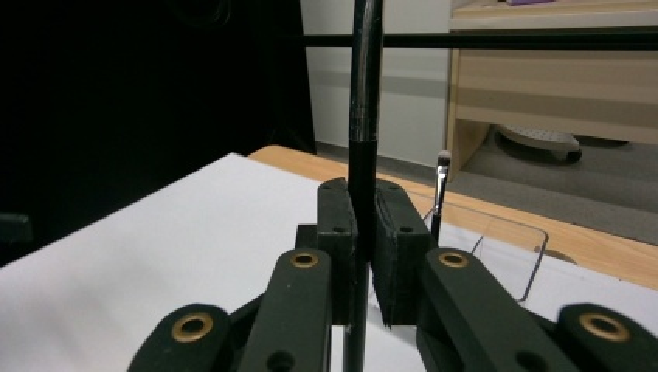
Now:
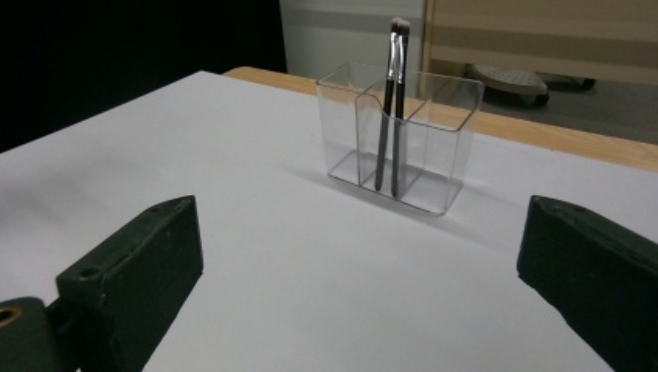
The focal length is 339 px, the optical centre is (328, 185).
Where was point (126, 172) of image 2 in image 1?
[152, 286]
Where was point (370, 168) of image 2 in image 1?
hidden
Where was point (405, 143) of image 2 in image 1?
hidden
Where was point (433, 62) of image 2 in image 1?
[459, 122]
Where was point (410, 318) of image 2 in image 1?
out of view
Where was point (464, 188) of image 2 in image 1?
hidden
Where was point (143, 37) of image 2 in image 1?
[177, 106]
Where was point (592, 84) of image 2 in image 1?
[627, 139]
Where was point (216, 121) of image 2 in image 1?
[245, 220]
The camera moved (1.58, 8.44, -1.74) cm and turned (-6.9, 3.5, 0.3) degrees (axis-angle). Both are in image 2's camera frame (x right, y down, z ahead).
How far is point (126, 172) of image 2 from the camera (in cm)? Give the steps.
In image 1: (152, 286)
Lens distortion: small
Corrected for the turn = (152, 286) rotated by (6.9, -3.5, -0.3) degrees = (131, 246)
Shift in y = 246 - 172 = 74 px
Pixels from centre = 246 - 185 = 61 px
Depth = (focal length * move down - pixels from centre * move ahead) / shift = (339 * 8.44 - 61 * (-1.74)) / 74 = (2861.16 - (-106.14)) / 74 = 2967.3 / 74 = 40.1 cm
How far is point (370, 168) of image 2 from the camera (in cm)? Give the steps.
In image 1: hidden, so can't triangulate
Depth ≈ 31.1 cm
